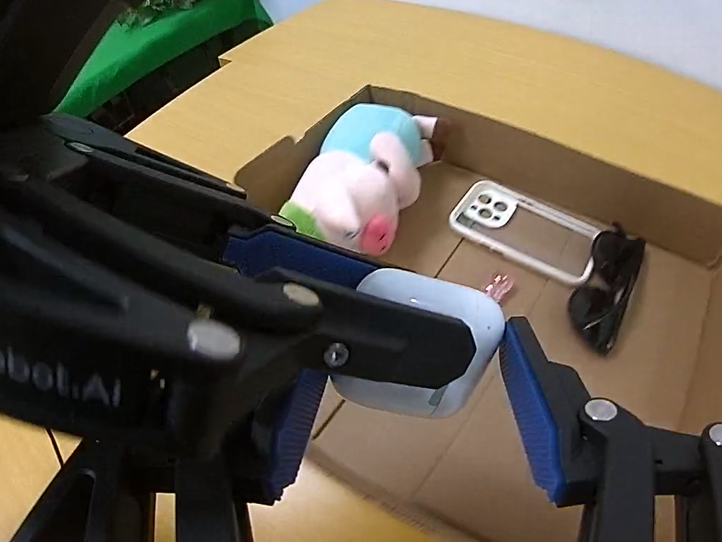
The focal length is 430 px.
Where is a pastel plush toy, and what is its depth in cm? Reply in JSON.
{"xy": [347, 200], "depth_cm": 35.1}
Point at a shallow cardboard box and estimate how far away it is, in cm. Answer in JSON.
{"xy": [457, 473], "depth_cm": 27.8}
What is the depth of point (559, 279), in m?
0.39
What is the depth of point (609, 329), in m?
0.33
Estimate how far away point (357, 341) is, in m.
0.08
